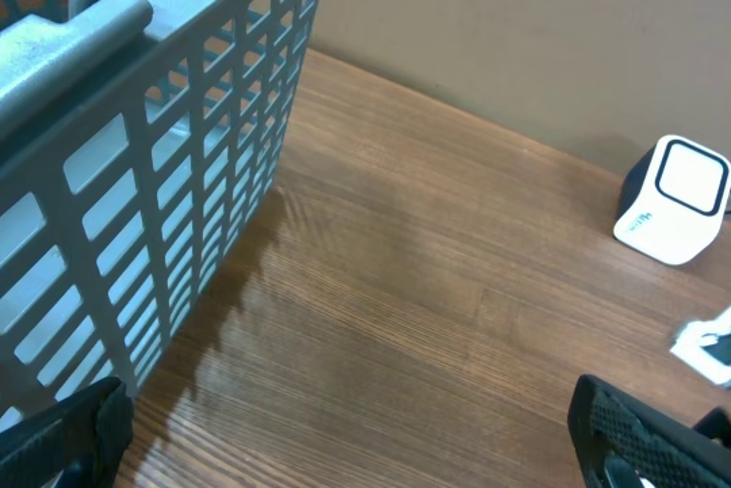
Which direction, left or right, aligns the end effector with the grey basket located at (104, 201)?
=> Going by the photo, left.
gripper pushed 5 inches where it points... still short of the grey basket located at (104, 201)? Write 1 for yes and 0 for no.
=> 0
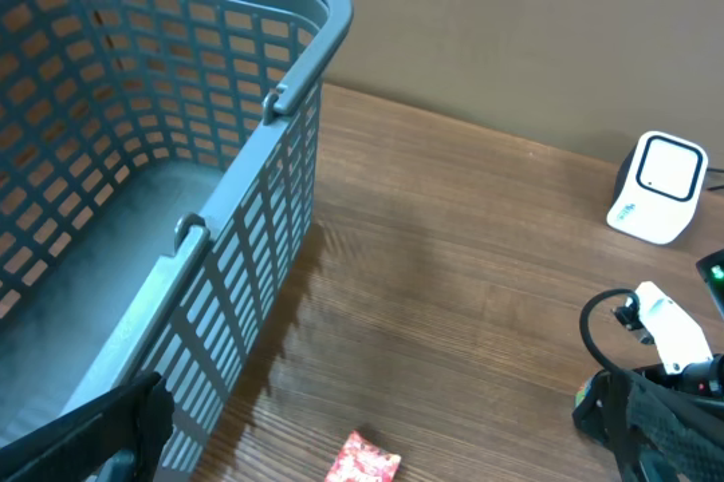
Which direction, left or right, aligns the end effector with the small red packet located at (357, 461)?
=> Going by the photo, left.
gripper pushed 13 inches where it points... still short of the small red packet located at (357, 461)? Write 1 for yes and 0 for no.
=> 0
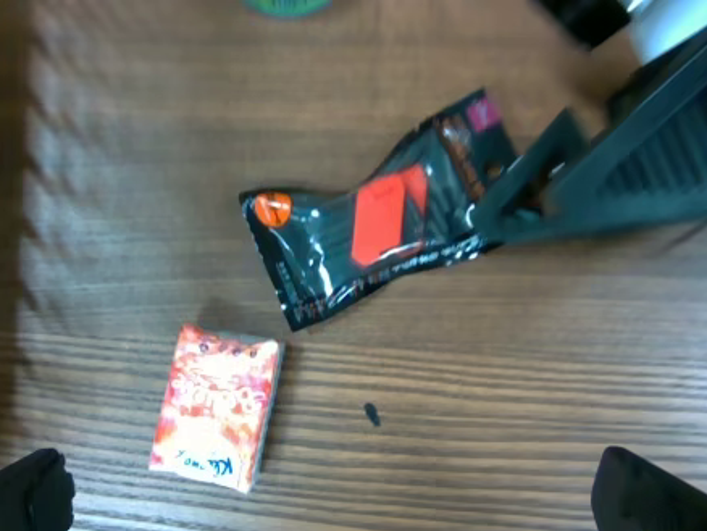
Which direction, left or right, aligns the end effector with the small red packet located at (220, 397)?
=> Going by the photo, left.
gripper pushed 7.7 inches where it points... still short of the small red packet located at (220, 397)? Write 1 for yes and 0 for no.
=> 0
